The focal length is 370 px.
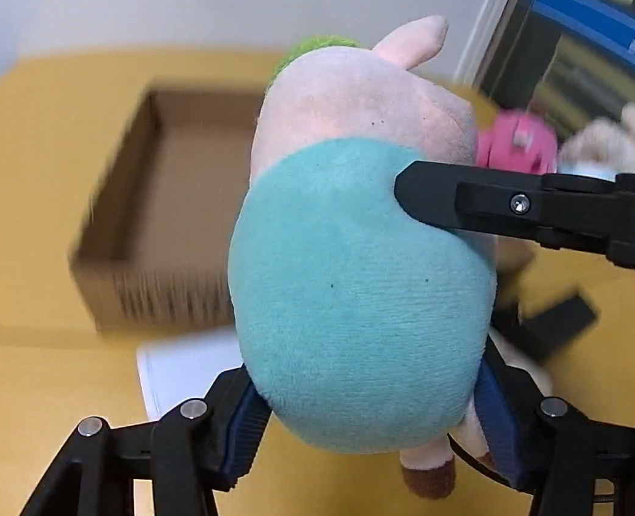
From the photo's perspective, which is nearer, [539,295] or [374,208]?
[374,208]

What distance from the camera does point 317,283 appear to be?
0.302ft

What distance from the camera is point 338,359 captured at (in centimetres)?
8.8

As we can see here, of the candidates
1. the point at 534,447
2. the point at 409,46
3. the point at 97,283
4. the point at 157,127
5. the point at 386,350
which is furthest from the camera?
the point at 157,127

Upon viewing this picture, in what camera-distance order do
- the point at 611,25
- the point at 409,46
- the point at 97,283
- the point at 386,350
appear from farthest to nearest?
1. the point at 611,25
2. the point at 97,283
3. the point at 409,46
4. the point at 386,350

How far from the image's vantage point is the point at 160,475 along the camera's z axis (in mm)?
61

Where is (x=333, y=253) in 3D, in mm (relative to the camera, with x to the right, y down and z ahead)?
(4, -1, 92)

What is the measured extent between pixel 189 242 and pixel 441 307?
0.316 metres

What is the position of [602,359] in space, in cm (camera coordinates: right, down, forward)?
(35.2, 13.8, 35.7)

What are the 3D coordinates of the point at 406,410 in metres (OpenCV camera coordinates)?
(0.022, 0.040, 0.089)

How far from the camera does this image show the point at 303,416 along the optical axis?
0.095 m

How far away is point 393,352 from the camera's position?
0.087 metres

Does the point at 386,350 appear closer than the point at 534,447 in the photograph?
No

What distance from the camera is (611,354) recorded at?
1.192 feet

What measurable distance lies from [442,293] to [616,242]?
0.148 feet

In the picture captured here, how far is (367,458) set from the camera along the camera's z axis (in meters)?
0.257

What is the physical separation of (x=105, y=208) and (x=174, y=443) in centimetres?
31.1

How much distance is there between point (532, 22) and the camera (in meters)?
0.778

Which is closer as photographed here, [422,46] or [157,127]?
[422,46]

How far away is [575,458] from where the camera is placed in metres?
0.053

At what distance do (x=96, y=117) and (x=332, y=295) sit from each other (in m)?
0.583

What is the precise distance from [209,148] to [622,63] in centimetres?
89.4

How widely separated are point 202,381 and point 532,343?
25.6 cm
